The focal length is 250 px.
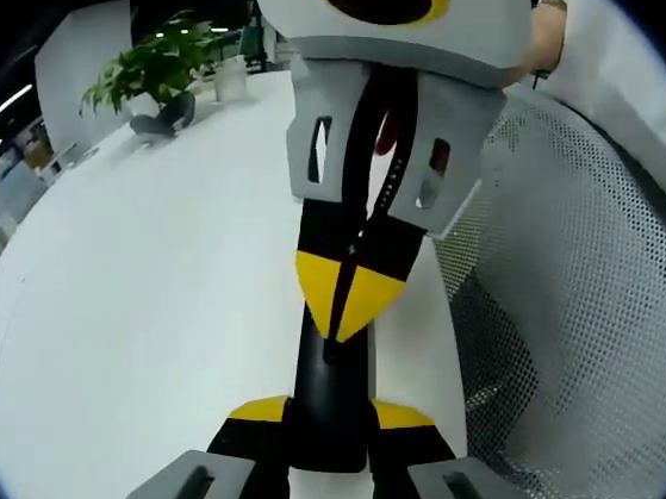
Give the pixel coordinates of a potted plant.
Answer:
[155,70]

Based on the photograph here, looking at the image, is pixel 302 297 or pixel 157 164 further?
pixel 157 164

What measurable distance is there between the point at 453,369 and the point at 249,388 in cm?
12.4

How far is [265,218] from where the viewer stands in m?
0.225

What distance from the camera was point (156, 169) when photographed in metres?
0.324

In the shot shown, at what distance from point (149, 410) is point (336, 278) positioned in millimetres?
148

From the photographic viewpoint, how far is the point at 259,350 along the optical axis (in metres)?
0.140

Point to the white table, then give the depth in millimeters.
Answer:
[155,300], 161 millimeters

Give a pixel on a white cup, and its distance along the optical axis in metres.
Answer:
(229, 82), 0.515 metres

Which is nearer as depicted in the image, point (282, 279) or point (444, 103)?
point (444, 103)

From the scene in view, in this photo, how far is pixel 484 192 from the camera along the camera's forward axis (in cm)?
22.9

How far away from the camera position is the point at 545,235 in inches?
5.97

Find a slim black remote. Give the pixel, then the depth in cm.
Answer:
[325,386], 12.0 cm

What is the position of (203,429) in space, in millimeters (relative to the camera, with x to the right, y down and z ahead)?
(-75, 100, 102)

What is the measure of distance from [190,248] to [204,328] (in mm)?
85

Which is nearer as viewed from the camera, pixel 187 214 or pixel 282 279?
pixel 282 279

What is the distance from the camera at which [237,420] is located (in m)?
0.073

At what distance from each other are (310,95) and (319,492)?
0.613 feet

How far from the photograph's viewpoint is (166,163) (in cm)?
33.5

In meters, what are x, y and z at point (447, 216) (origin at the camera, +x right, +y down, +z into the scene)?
(0.045, -0.014, 0.093)

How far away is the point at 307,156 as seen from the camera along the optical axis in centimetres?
10.2
